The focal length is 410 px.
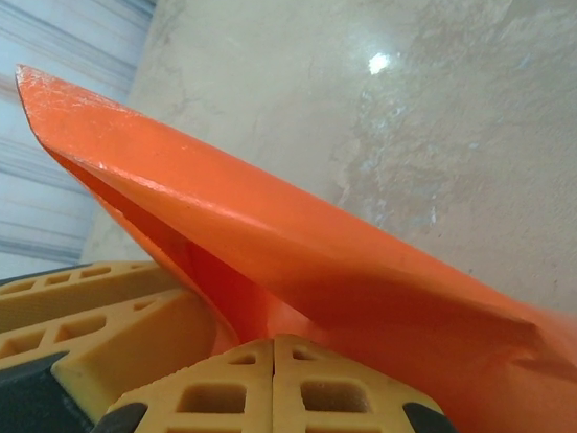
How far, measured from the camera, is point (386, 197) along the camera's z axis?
27.5 cm

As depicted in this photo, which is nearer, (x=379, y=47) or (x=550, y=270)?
(x=550, y=270)

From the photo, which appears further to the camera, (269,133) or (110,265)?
(269,133)

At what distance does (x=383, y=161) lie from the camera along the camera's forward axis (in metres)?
0.284

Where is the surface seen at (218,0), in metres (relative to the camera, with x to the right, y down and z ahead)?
(-0.090, -0.280, 0.522)

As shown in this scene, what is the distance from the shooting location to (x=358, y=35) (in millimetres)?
329

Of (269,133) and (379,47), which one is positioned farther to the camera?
(269,133)

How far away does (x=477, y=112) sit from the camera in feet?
0.804

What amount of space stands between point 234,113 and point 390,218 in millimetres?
229

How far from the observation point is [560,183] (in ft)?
0.677

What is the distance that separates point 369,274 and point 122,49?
743 mm

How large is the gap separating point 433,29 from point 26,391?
300mm

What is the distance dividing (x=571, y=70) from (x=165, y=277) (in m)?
0.225

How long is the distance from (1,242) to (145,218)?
2.136 ft

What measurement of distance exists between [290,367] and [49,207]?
2.232 ft

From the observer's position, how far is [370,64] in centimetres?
31.3

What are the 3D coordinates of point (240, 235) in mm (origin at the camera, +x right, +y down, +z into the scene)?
(-9, 3, 75)

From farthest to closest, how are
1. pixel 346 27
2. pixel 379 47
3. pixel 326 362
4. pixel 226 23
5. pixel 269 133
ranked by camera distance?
pixel 226 23 > pixel 269 133 > pixel 346 27 > pixel 379 47 > pixel 326 362

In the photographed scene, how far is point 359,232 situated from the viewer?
78mm

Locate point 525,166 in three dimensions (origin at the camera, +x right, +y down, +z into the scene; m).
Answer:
(0.125, -0.026, 0.220)

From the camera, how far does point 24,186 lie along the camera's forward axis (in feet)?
2.009

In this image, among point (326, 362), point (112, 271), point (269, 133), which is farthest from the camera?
point (269, 133)

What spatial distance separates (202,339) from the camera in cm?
10.6
